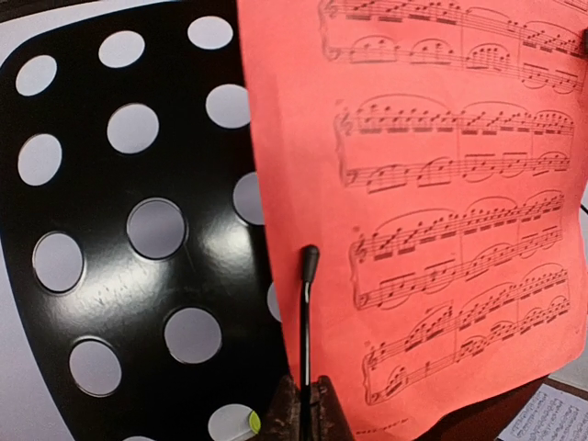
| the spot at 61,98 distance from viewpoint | 97 millimetres. |
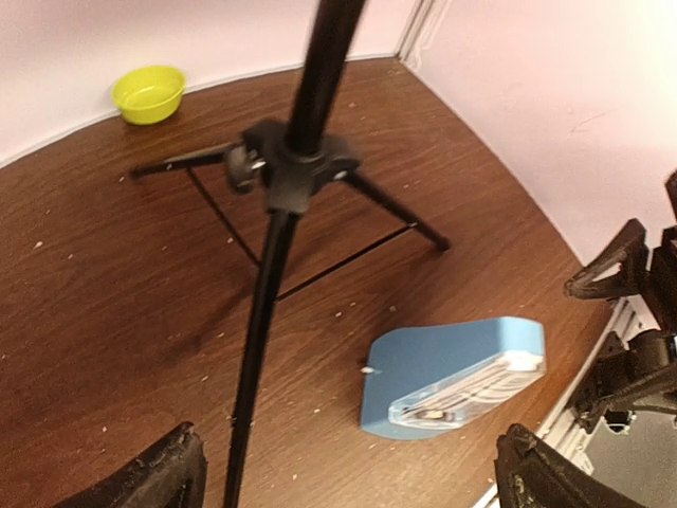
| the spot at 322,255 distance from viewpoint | 423 millimetres. |
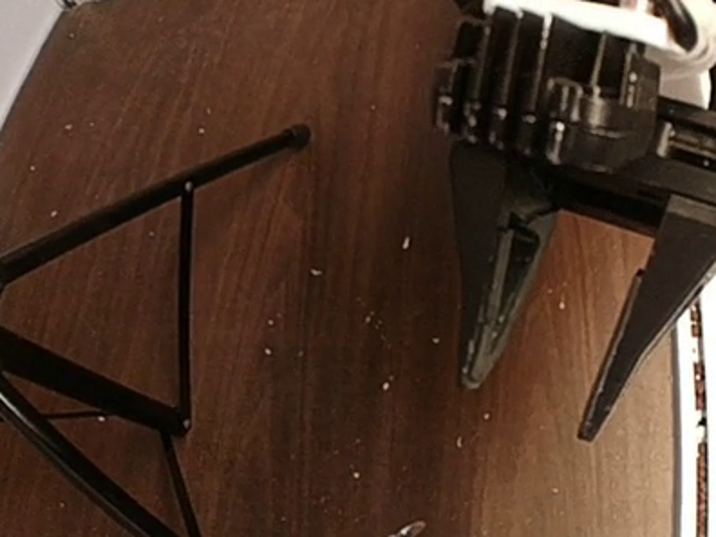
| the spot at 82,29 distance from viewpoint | 690 millimetres. |
